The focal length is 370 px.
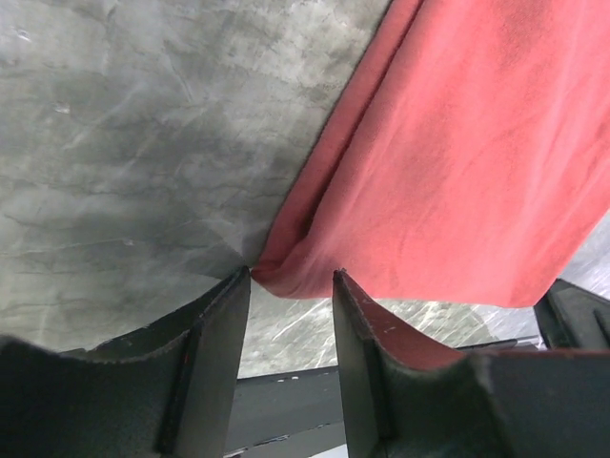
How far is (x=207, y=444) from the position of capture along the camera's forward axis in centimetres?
9.3

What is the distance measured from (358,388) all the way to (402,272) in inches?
4.64

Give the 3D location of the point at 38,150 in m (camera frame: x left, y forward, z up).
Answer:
(0.064, 0.090, 0.020)

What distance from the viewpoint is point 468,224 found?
18.9cm

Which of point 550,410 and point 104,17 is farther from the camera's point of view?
point 104,17

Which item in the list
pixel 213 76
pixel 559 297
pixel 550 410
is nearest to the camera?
pixel 550 410

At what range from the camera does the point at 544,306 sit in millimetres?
302

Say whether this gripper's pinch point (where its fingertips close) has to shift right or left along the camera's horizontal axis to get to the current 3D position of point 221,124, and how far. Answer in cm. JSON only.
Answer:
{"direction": "left", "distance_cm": 1.8}

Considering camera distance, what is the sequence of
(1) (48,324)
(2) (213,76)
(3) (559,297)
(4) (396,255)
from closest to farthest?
(2) (213,76), (1) (48,324), (4) (396,255), (3) (559,297)

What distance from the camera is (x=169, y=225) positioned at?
0.397ft

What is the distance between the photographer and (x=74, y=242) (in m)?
0.109

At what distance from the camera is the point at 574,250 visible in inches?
10.35

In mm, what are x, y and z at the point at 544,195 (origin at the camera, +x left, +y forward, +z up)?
(-135, 207, 20)

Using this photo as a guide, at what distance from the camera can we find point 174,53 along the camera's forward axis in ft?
0.300

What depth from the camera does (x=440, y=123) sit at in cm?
14.3

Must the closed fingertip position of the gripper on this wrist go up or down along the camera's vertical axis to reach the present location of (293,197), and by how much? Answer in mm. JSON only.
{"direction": "up", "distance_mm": 30}

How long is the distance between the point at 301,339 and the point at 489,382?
18.1cm

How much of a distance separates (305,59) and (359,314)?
0.243ft

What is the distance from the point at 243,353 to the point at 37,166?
12.7 centimetres

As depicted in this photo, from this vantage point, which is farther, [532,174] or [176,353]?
[532,174]

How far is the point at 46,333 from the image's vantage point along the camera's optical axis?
4.83 inches

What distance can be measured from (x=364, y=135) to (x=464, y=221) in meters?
0.090

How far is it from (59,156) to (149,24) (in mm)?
40

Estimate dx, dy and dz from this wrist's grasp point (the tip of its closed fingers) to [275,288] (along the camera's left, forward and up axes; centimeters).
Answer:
(0.5, 0.4, -0.6)

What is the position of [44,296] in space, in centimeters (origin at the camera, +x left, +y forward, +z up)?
(8.0, 11.4, -2.0)

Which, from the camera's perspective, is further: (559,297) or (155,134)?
(559,297)

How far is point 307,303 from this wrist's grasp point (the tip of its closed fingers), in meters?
0.043
